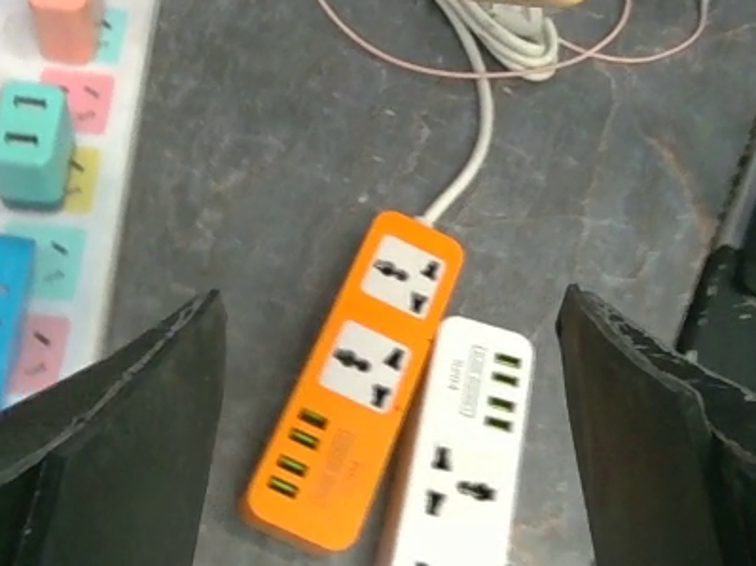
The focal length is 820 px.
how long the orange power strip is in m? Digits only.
0.158
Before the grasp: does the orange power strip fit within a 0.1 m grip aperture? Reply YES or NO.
YES
